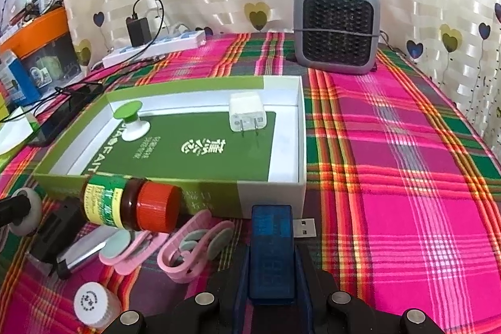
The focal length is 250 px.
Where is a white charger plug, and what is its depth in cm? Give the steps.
Position in the image: (246, 112)
Endpoints: (229, 113), (264, 109)
Apparent size = sqrt((264 - 229)^2 + (113 - 109)^2) = 35 px
Real size: about 3.1 cm
Distance from the camera = focal length * real size / apparent size = 250 * 3.1 / 35 = 22.1 cm
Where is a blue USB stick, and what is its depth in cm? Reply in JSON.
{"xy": [272, 228], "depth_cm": 12.3}
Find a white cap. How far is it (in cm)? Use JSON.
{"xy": [91, 303], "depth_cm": 10.2}
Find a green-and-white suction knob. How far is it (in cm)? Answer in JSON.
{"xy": [129, 120], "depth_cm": 21.4}
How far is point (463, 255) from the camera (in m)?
0.130
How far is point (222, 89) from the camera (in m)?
0.240
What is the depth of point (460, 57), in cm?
43.2
